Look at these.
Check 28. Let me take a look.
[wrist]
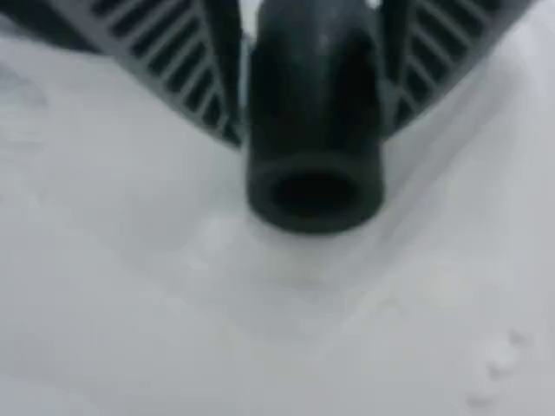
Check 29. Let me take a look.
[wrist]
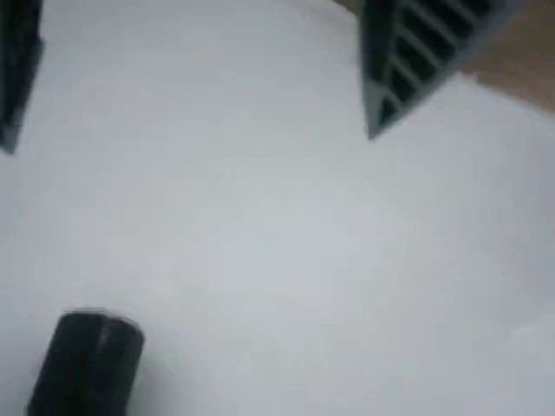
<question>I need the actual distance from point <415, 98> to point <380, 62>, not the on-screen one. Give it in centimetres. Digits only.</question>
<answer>1.0</answer>
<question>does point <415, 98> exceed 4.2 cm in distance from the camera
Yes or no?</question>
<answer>yes</answer>
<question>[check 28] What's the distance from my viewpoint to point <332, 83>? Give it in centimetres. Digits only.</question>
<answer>8.2</answer>
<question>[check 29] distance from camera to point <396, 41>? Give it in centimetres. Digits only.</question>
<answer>7.2</answer>
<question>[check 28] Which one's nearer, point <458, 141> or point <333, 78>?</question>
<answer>point <333, 78></answer>
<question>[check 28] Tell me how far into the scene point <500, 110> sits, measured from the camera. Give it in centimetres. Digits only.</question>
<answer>11.0</answer>
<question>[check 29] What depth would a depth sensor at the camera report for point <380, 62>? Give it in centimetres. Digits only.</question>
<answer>7.8</answer>
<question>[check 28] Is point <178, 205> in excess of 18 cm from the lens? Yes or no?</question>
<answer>no</answer>
